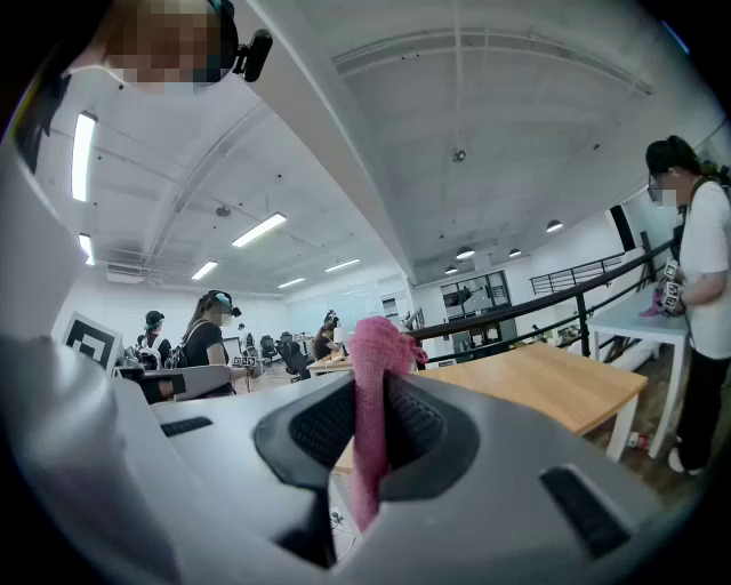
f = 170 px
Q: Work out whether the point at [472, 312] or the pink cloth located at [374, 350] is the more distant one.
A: The point at [472, 312]
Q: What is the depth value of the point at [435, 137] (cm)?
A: 196.8 cm
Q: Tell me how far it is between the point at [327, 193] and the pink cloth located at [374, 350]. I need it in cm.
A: 371.4 cm
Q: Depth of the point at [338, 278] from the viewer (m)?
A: 6.542 m
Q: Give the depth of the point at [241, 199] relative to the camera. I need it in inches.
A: 101.6 in
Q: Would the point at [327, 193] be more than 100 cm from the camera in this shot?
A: Yes
